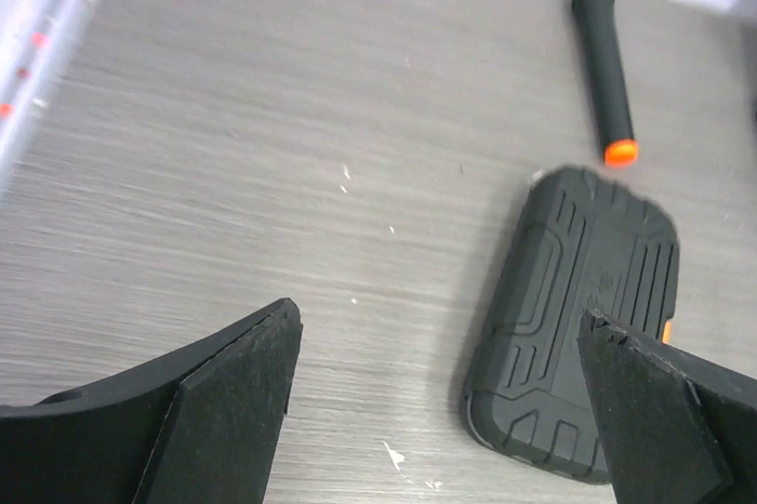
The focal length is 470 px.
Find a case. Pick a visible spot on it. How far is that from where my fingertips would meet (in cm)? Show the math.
Where the fingertips would meet: pixel (438, 318), depth ≈ 14.9 cm
Case: pixel (593, 253), depth ≈ 38.4 cm
Forward = object depth - fingertip depth = 38.4 - 14.9 = 23.5 cm
Right of the fingertips ≈ 12.2 cm
Down from the fingertips ≈ -2.4 cm
Straight-line distance = √(forward² + right² + down²) = √(23.5² + 12.2² + (-2.4)²) = 26.6 cm
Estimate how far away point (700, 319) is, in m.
0.47
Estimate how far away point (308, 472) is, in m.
0.34
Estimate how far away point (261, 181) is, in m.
0.40
